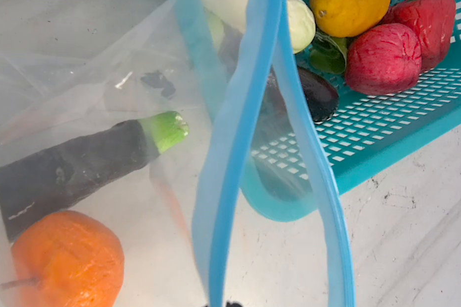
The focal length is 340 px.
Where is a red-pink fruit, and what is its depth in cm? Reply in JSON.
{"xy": [383, 70], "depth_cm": 30.8}
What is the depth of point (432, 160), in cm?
41.4
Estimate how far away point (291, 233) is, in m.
0.335
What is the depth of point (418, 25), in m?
0.330
